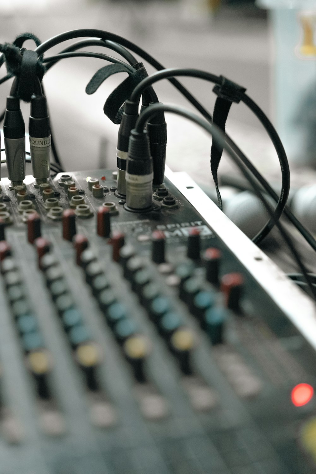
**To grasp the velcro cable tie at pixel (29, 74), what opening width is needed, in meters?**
around 0.017 metres

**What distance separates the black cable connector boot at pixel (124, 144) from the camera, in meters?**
around 0.624 metres

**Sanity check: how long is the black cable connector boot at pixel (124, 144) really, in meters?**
around 0.074 metres

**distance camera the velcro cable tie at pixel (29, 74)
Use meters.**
around 0.609 metres

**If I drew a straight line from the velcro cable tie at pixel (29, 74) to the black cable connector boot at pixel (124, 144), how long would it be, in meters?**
around 0.089 metres

